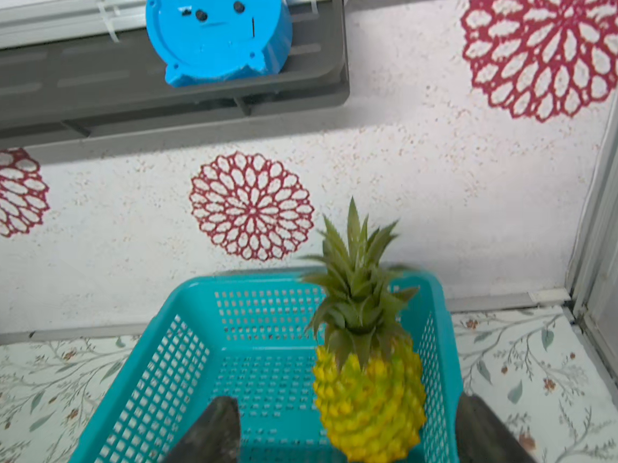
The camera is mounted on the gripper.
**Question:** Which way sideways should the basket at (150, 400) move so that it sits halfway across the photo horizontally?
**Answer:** right

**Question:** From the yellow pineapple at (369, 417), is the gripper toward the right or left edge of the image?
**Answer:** left

